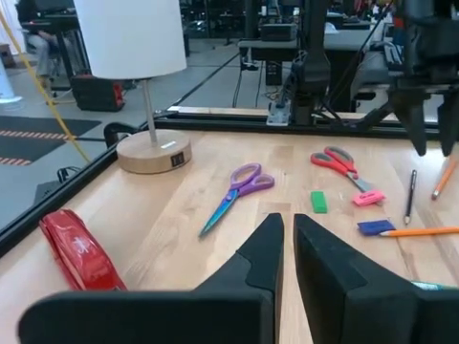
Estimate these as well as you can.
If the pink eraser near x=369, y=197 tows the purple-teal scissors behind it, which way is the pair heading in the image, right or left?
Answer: Right
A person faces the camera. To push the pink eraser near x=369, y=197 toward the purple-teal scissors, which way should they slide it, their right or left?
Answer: Right
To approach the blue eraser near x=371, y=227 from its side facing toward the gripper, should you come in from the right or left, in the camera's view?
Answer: Left
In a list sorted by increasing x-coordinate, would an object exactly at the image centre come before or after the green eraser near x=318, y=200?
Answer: Before
